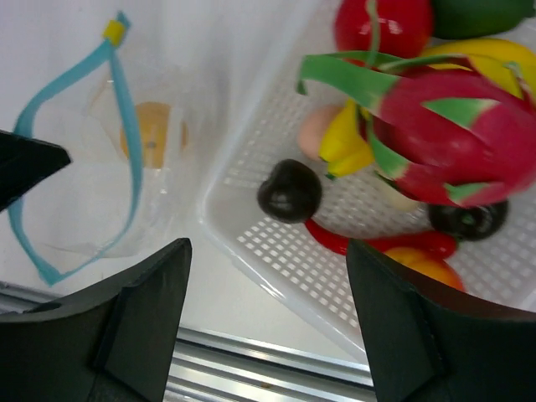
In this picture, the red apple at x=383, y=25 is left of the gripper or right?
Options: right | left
right
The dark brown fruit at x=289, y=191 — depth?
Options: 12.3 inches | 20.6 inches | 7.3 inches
12.3 inches
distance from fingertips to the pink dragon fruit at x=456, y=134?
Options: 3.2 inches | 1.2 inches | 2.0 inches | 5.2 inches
5.2 inches
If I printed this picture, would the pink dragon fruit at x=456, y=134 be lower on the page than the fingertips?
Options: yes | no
no
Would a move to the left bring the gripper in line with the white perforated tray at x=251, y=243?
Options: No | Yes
Yes
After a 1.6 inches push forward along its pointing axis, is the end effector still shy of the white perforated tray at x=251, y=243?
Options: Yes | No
Yes
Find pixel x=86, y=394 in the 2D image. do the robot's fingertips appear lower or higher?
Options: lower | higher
higher
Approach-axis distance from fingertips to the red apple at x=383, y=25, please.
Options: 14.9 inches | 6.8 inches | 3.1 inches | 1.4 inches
6.8 inches
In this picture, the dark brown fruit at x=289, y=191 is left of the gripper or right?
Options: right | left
right
